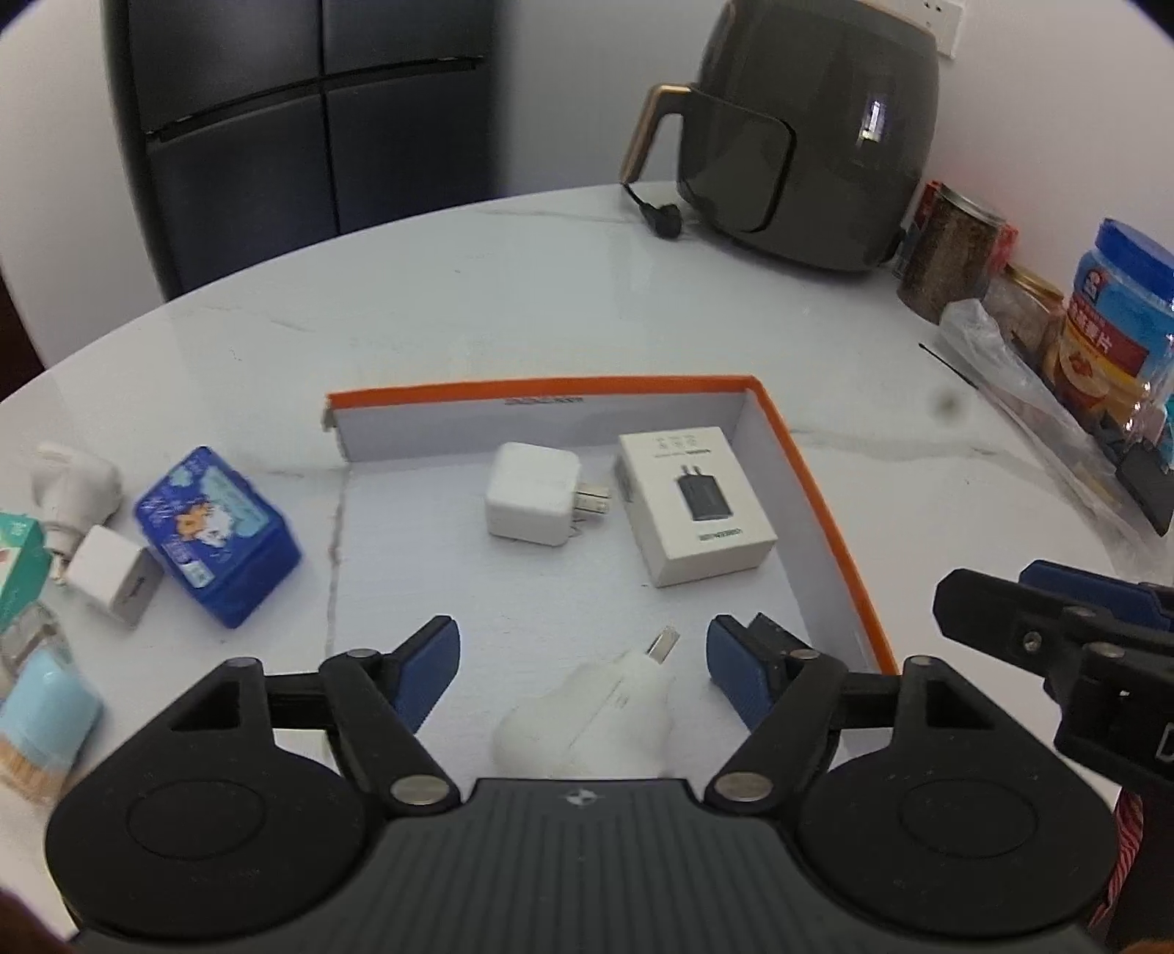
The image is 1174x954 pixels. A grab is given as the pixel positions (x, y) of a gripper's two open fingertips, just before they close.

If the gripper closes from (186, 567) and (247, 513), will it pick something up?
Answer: No

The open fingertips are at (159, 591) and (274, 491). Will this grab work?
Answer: Yes

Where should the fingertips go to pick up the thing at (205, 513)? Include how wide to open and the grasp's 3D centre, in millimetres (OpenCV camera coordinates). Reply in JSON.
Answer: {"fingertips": [[166, 595], [272, 492]], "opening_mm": 81, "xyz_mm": [-188, 21, 236]}

